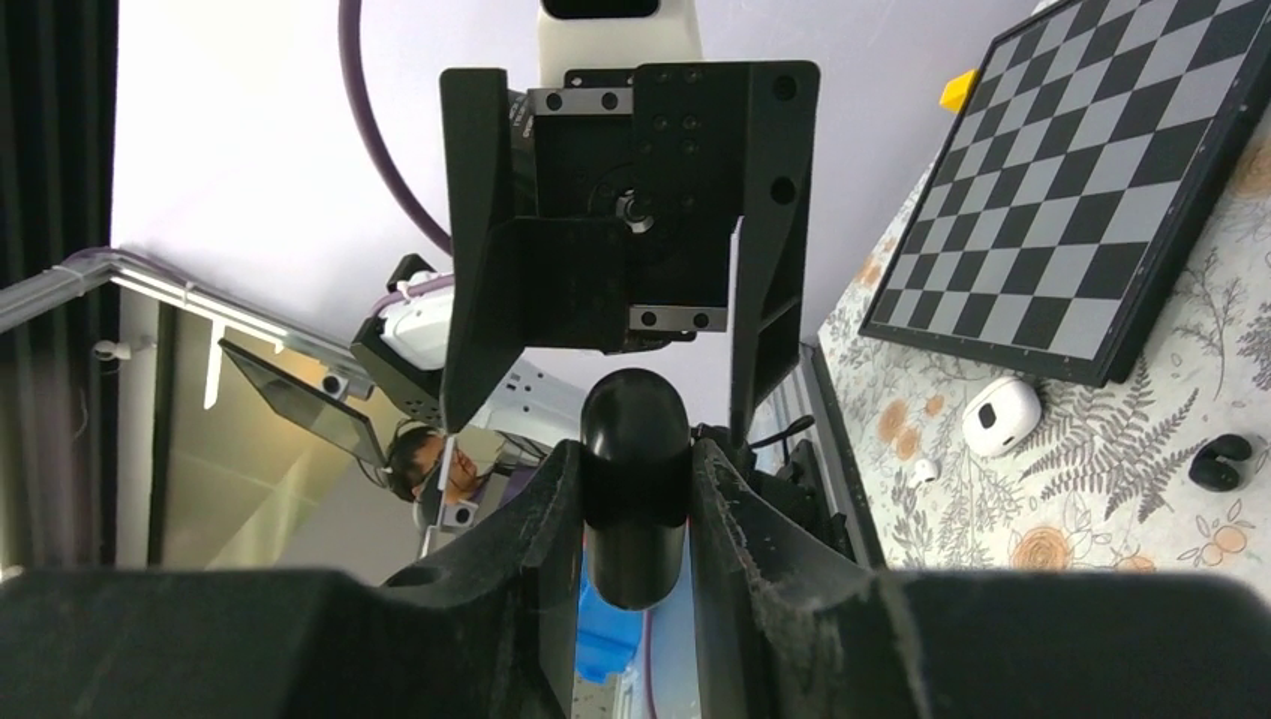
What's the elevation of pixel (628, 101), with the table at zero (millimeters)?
Measured up from the table, pixel (628, 101) is at 309 mm.

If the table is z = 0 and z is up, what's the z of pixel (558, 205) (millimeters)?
Relative to the table, the height of pixel (558, 205) is 318 mm.

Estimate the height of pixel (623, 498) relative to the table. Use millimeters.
Measured up from the table, pixel (623, 498) is at 275 mm.

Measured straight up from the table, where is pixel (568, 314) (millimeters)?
Relative to the table, the height of pixel (568, 314) is 299 mm.

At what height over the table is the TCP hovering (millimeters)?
To bring its tips level with the table, the hand must descend 274 mm.

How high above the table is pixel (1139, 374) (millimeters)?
Relative to the table, the height of pixel (1139, 374) is 0 mm.

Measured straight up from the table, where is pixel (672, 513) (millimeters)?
Pixel (672, 513) is 263 mm above the table.

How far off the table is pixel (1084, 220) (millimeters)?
Measured up from the table, pixel (1084, 220) is at 22 mm.

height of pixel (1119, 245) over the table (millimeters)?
Relative to the table, the height of pixel (1119, 245) is 20 mm.

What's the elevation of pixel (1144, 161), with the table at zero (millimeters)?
Measured up from the table, pixel (1144, 161) is at 20 mm.

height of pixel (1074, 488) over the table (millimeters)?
Measured up from the table, pixel (1074, 488) is at 0 mm.

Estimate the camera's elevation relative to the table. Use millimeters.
The lens's height over the table is 301 mm.

